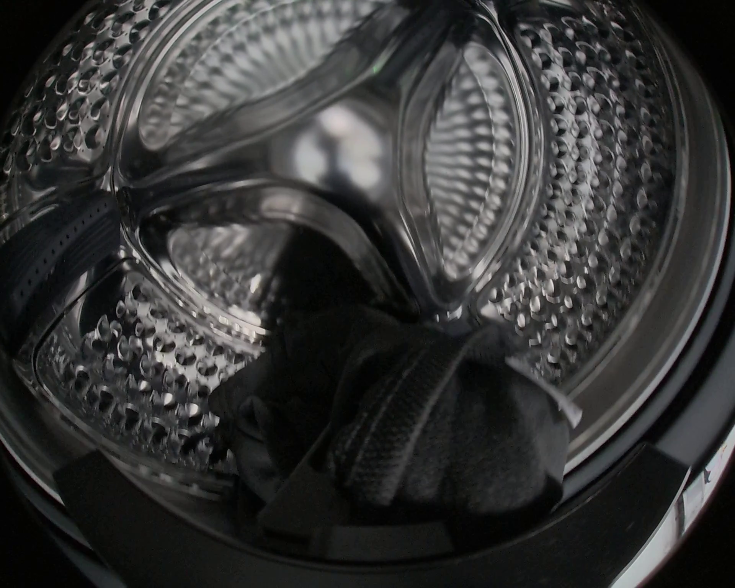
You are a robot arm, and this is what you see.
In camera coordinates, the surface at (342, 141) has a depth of 13.0 centimetres.
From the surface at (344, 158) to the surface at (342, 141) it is 1.4 centimetres.
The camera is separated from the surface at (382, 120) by 12.4 centimetres.
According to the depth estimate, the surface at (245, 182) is 13.7 centimetres from the camera.
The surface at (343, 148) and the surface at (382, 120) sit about 3.8 centimetres from each other.
